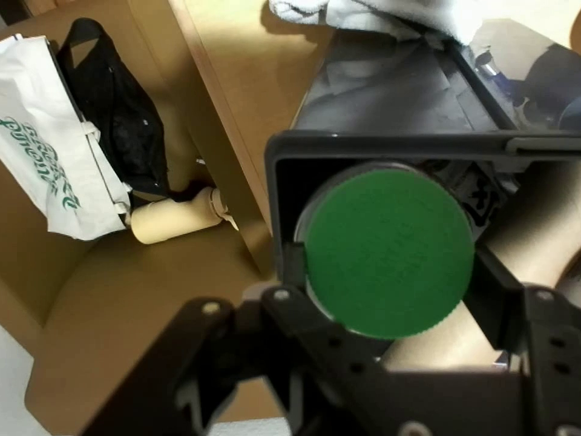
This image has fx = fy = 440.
(1) What's the distance between the spot at pixel (218, 326) and the spot at pixel (184, 168), in meters? Just the number.
Solution: 0.941
(2) Guess how far the spot at pixel (140, 387) is from the lens. Measure in meters. Just the number.
Solution: 0.089
(3) Okay, the spot at pixel (218, 326) versus the spot at pixel (546, 171): which one's closer to the camera?
Solution: spot at pixel (218, 326)
(4) Distance of the spot at pixel (519, 251) from the lens, in meters? Just the number.
Solution: 0.203
(5) The spot at pixel (184, 168) — depth, in meters? Just the number.
Solution: 1.012
(6) Depth-wise, which is further back, the spot at pixel (414, 151) or the spot at pixel (412, 378)?
Solution: spot at pixel (414, 151)
(7) Please give distance of the spot at pixel (140, 387) from the spot at pixel (546, 171). Measure in meters. Just the number.
Solution: 0.208
